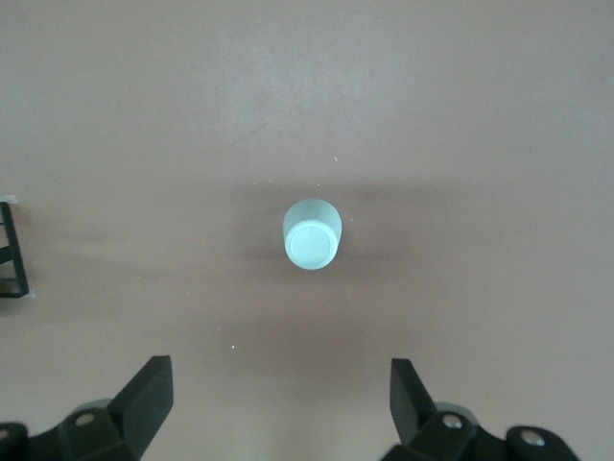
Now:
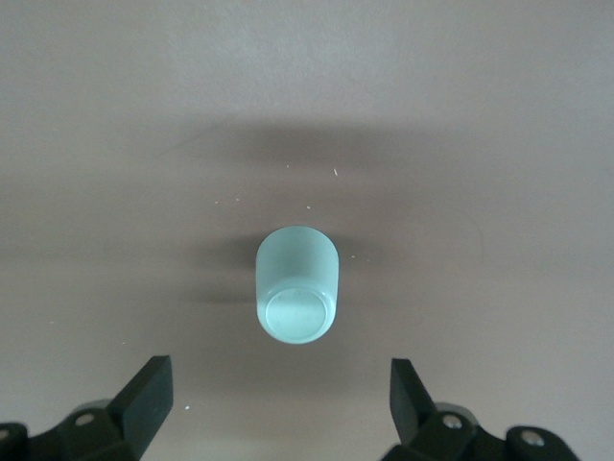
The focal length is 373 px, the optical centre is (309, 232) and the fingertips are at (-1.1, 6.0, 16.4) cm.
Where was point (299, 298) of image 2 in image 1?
[312, 233]
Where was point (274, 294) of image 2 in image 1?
[296, 230]
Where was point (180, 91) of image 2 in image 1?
[231, 110]
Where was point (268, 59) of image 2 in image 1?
[287, 86]
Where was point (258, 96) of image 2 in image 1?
[282, 110]
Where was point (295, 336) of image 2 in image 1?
[310, 262]
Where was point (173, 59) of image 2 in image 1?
[227, 90]
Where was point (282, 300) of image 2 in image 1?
[301, 235]
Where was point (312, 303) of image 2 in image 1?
[321, 237]
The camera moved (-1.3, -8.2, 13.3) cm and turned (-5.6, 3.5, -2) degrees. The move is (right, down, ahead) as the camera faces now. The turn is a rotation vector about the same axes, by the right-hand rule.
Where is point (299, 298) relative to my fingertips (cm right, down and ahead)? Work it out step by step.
In image 1: (312, 233)
Lens distortion: small
Without the rotation = (312, 233) rotated by (5.6, -3.5, 2) degrees = (290, 196)
Shift in y = 196 - 298 = -102 px
Pixels from centre = 196 - 232 = -36 px
Depth = (focal length * move down - pixels from centre * move ahead) / shift = (373 * (-8.2) - (-36) * 13.3) / (-102) = (-3058.6 - (-478.8)) / (-102) = -2579.8 / (-102) = 25.3 cm
Right of the camera = (x - centre x) * depth / focal length = (299 - 309) * 25.3 / 373 = -0.7 cm
Down from the camera = (y - centre y) * depth / focal length = (298 - 232) * 25.3 / 373 = 4.5 cm
From the fingertips = (right, down, depth) - fingertips = (-0.7, 4.5, 25.3) - (-1.1, 6.0, 16.4) = (0.4, -1.5, 8.9) cm
If I closed now, would that point be between the fingertips? no
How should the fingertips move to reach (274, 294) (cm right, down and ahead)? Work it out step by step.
In image 1: (296, 230)
Lens distortion: small
Without the rotation = (296, 230) rotated by (5.6, -3.5, 2) degrees = (274, 192)
Shift in y = 192 - 294 = -102 px
Pixels from centre = 192 - 232 = -40 px
Depth = (focal length * move down - pixels from centre * move ahead) / shift = (373 * (-8.2) - (-40) * 13.3) / (-102) = (-3058.6 - (-532)) / (-102) = -2526.6 / (-102) = 24.8 cm
Right of the camera = (x - centre x) * depth / focal length = (274 - 309) * 24.8 / 373 = -2.3 cm
Down from the camera = (y - centre y) * depth / focal length = (294 - 232) * 24.8 / 373 = 4.1 cm
From the fingertips = (right, down, depth) - fingertips = (-2.3, 4.1, 24.8) - (-1.1, 6.0, 16.4) = (-1.2, -1.9, 8.4) cm
If I closed now, would that point be between the fingertips? no
